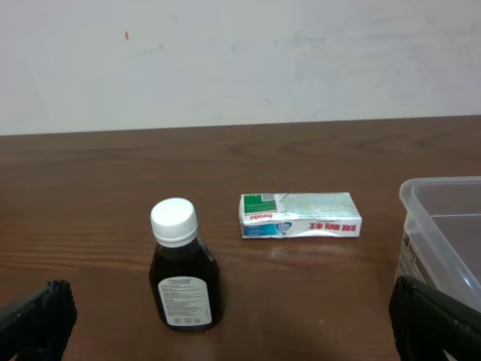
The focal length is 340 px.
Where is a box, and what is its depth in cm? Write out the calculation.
Position in the image: (278, 216)
Opposite edges: (239, 216), (359, 214)
Size in pixels = sqrt((359 - 239)^2 + (216 - 214)^2) = 120 px
Physical size: about 11.9 cm
Depth = focal length * physical size / size in pixels = 340 * 11.9 / 120 = 33.7 cm
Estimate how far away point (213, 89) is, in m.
0.573
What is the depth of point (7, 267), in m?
0.342
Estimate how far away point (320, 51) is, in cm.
52.9
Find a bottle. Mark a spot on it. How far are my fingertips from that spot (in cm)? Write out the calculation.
Where the fingertips would meet: at (221, 294), depth: about 9.5 cm
Bottle: at (184, 274), depth: about 23.2 cm
Ahead = object depth - fingertip depth = 23.2 - 9.5 = 13.7 cm
Right of the fingertips: about -2.7 cm
Down from the fingertips: about 3.4 cm
Total distance = sqrt(ahead^2 + right^2 + down^2) = sqrt(13.7^2 + (-2.7)^2 + 3.4^2) = 14.4 cm
